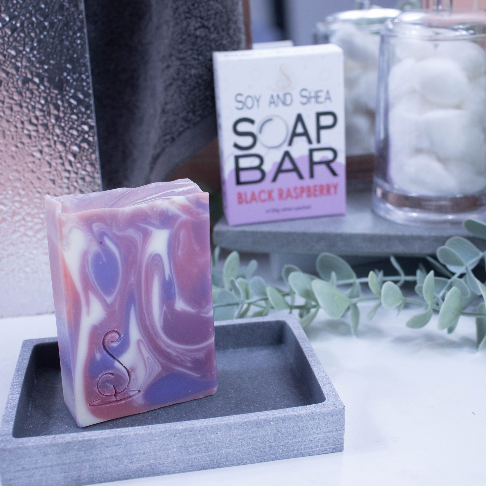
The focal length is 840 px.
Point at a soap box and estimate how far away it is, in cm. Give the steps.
Pixel: (281, 133)
Edges: (280, 48), (281, 219)
Span in the image = sqrt((281 - 280)^2 + (219 - 48)^2) = 171 px
Physical span ≈ 9.0 cm
Depth = focal length * physical span / span in the image = 840 * 9.0 / 171 = 44.2 cm
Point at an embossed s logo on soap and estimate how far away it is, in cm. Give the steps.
Pixel: (113, 380)
Edges: (113, 330), (114, 402)
Span in the image = sqrt((114 - 113)^2 + (402 - 330)^2) = 72 px
Physical span ≈ 2.8 cm
Depth = focal length * physical span / span in the image = 840 * 2.8 / 72 = 32.7 cm
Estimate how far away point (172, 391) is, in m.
0.338
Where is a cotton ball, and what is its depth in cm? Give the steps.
Pixel: (422, 176)
Edges: (389, 168), (457, 184)
Span in the image = sqrt((457 - 389)^2 + (184 - 168)^2) = 70 px
Physical span ≈ 3.6 cm
Depth = focal length * physical span / span in the image = 840 * 3.6 / 70 = 43.2 cm
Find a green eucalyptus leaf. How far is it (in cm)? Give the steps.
Pixel: (450, 309)
Edges: (443, 329), (457, 288)
Span in the image = sqrt((457 - 443)^2 + (329 - 288)^2) = 43 px
Physical span ≈ 1.9 cm
Depth = focal length * physical span / span in the image = 840 * 1.9 / 43 = 37.1 cm
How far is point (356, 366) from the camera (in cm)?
37.9
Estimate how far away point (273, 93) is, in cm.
43.4
